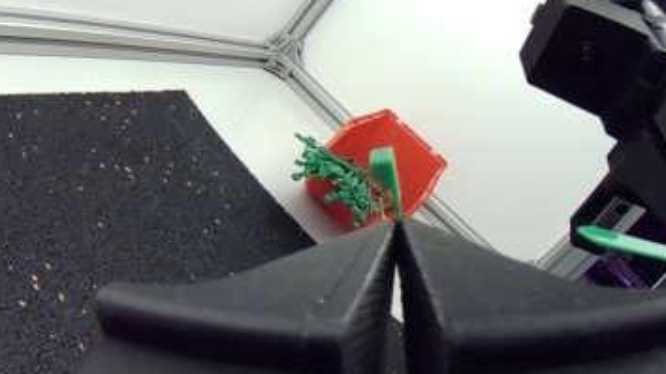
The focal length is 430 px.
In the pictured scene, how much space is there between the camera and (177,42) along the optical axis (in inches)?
23.47

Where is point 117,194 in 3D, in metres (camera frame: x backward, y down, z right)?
(-0.356, 0.014, -0.197)

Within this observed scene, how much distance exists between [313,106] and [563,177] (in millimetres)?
520

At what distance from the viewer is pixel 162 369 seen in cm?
4.0

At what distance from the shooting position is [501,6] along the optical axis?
703mm

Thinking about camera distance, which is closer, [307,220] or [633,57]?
[633,57]

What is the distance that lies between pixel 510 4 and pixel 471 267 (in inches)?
30.82

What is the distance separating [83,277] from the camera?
0.903 ft

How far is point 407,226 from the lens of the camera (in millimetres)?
101

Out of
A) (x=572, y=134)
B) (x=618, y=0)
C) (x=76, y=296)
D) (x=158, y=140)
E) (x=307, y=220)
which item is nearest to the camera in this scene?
(x=618, y=0)

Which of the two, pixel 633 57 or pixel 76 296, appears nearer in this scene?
pixel 633 57

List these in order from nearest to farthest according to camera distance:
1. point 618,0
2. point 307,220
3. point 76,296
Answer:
point 618,0, point 76,296, point 307,220

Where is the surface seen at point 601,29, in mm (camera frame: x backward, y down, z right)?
(-141, -62, 109)

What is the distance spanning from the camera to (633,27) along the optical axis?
13.6 cm

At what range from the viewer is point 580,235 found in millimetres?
189

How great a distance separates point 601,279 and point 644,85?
159.7cm

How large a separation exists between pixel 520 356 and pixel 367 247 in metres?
0.049

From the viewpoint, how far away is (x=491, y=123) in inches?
29.93

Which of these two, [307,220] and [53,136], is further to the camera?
[307,220]

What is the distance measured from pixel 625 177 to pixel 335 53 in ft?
2.553

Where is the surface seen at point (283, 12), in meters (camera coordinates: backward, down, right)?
(-0.811, -0.349, -0.109)

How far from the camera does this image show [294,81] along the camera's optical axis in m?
0.877

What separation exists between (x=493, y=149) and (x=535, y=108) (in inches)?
4.44
